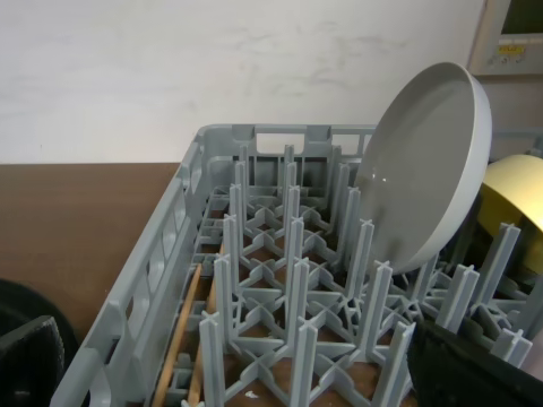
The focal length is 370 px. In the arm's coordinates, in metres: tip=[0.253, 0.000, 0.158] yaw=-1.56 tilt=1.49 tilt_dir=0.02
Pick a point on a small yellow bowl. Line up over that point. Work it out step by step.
Small yellow bowl: pixel (532, 190)
Where the gripper would land: below the picture
Error right in the picture ≈ 0.219 m
Error up in the picture ≈ 0.177 m
Picture right, in the arm's axes = (cos(yaw), sin(yaw)) = (cos(-1.56), sin(-1.56)) = (0.011, -1.000)
Picture up, in the arm's axes = (-sin(yaw), cos(yaw)) = (1.000, 0.011)
Move = error right * picture right + error up * picture up = 0.219 * (0.011, -1.000) + 0.177 * (1.000, 0.011) = (0.179, -0.217) m
Target = tip + move = (0.253, 0.000) + (0.179, -0.217) = (0.432, -0.217) m
Length of the move = sqrt(0.179^2 + (-0.217)^2) = 0.281 m
Lined up before moving (within 0.02 m)? 0.281 >= 0.02, so no
